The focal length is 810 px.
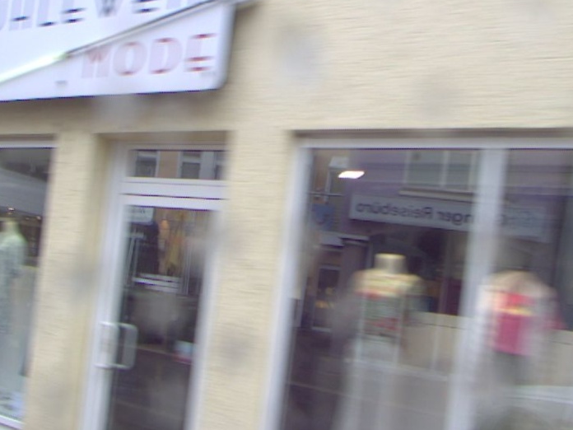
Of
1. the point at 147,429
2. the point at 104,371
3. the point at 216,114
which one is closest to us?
the point at 216,114

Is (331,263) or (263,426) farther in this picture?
(331,263)

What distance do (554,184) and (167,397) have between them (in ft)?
14.4

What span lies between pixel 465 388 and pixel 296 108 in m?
1.89

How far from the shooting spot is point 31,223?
8625 mm

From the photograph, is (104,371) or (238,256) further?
(104,371)

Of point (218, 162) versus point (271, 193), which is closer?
point (271, 193)

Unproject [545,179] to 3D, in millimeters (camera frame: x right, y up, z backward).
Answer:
(1579, 200, -5071)

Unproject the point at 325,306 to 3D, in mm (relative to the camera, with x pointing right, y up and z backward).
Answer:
(707, -1634, -14913)

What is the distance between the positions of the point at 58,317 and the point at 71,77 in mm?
1681

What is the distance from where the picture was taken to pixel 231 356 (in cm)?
501

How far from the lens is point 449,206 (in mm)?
7442

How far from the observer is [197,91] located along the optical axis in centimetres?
528

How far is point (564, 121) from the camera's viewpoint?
160 inches

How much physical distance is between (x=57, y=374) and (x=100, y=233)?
1.06 meters

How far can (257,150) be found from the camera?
5.13 metres

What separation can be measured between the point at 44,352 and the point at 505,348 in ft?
11.2

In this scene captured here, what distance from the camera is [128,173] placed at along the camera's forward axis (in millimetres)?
6075

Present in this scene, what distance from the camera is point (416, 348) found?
5.39m

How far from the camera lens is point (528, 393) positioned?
4.70 metres

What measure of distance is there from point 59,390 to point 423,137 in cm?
319

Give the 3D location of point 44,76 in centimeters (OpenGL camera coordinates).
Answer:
(-180, 98, -615)

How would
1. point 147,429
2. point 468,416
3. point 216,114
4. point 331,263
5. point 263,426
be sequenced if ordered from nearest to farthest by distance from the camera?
point 468,416
point 263,426
point 216,114
point 147,429
point 331,263
